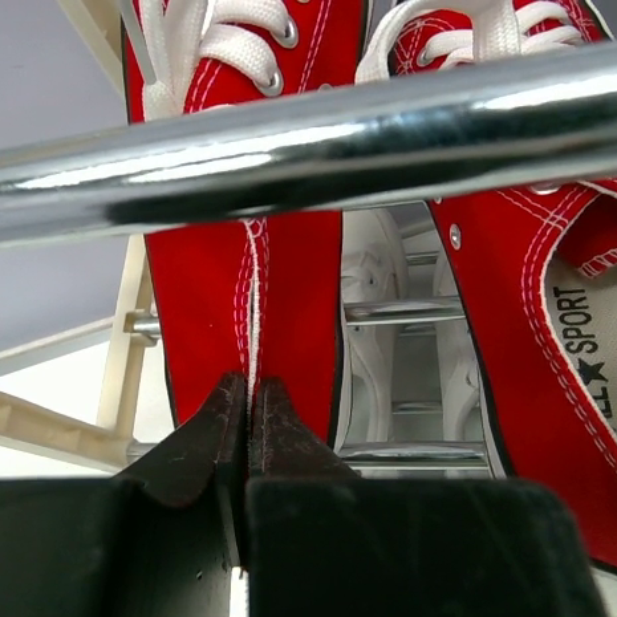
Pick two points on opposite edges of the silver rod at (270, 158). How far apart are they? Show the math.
Real span ≈ 1.1 cm
Edges: (261, 103), (280, 211)
Span in pixels = sqrt((280 - 261)^2 + (211 - 103)^2) = 110 px
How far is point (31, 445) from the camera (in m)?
0.164
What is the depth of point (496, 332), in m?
0.146
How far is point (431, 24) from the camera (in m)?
0.192
